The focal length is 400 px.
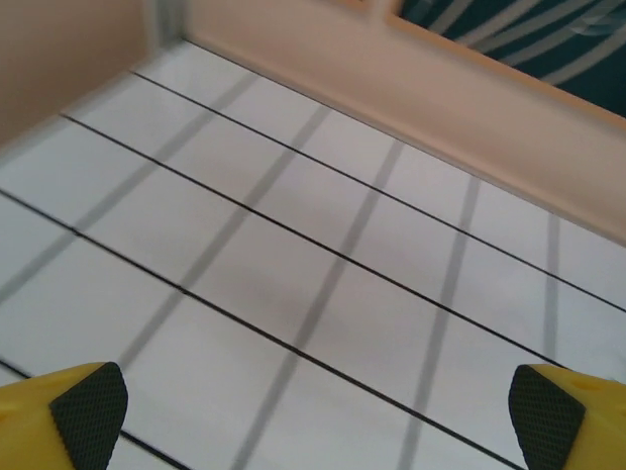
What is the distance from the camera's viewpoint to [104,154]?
0.372 m

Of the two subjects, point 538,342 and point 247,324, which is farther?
point 538,342

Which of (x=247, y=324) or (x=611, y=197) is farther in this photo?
(x=611, y=197)

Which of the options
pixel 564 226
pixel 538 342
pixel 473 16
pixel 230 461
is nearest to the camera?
pixel 230 461

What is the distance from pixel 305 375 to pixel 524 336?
0.669ft

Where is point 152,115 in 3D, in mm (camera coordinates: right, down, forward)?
(-168, -125, 417)

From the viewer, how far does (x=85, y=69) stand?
0.432 meters

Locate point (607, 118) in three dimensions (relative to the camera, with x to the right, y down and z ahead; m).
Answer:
(0.305, -0.120, 0.411)

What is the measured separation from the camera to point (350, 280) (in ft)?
1.140

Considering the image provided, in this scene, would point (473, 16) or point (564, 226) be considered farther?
point (564, 226)

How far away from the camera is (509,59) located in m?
0.411

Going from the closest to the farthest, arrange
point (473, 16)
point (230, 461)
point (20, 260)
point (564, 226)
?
point (230, 461)
point (20, 260)
point (473, 16)
point (564, 226)

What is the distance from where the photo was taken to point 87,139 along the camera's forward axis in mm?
378

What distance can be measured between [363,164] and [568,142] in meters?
0.229

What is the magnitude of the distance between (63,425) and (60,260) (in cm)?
26.9

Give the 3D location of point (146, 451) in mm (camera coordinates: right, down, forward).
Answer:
(-101, 131, 240)

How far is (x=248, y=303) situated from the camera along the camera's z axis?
1.029ft

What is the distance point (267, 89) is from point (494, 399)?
0.408 meters

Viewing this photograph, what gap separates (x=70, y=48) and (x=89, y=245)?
0.774 ft

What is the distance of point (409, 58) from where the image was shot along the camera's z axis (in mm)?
451

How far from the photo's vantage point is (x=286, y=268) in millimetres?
341

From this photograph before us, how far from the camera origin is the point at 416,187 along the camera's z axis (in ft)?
1.447

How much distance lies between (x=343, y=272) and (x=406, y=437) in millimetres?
137
